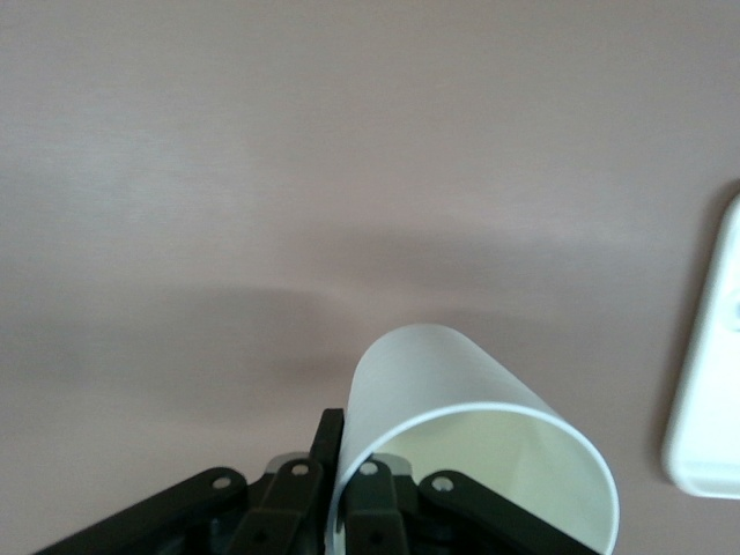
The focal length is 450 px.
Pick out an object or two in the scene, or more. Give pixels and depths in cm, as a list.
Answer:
- cup [474,444]: 19.3 cm

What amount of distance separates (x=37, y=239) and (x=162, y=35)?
0.415ft

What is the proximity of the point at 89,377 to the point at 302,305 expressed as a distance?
0.125m

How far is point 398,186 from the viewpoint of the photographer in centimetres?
26.1

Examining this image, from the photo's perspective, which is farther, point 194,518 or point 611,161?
point 611,161

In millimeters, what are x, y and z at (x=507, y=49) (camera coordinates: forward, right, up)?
(259, 78, 136)

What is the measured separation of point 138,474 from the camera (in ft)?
0.859

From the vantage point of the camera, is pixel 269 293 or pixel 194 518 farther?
pixel 269 293

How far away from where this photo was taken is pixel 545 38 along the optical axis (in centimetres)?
26.2

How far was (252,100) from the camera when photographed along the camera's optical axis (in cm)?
24.2

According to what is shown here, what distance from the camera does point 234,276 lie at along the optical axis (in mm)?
254

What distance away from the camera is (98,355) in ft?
0.817

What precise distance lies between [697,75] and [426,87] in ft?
0.578

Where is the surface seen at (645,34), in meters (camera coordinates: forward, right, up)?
(0.271, 0.166, 0.151)

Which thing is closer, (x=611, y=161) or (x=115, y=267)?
(x=115, y=267)

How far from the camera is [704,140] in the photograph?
286mm

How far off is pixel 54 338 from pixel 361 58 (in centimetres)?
22.9

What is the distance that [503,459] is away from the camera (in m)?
0.179
